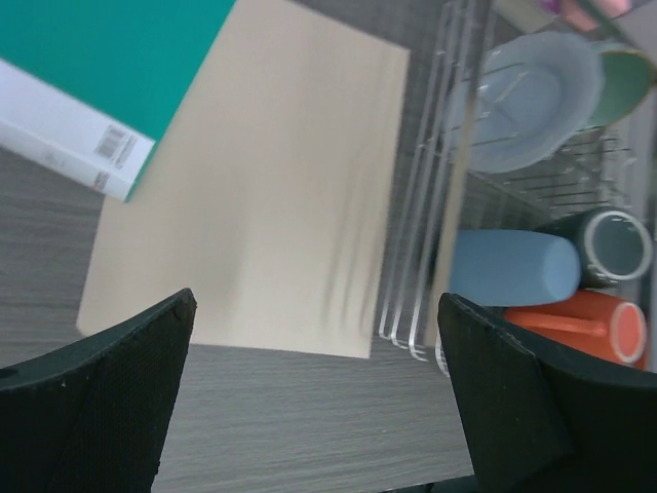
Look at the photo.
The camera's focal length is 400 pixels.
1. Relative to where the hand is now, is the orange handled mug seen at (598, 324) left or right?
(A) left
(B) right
B
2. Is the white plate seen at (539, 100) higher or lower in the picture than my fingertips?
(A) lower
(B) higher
B
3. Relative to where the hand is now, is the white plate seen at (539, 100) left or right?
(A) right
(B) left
A
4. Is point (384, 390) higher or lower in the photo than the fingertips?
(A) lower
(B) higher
A
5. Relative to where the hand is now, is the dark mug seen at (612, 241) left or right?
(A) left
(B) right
B
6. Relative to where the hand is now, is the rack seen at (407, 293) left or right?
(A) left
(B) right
B
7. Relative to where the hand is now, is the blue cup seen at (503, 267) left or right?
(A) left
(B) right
B
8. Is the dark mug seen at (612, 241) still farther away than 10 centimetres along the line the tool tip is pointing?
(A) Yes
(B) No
A
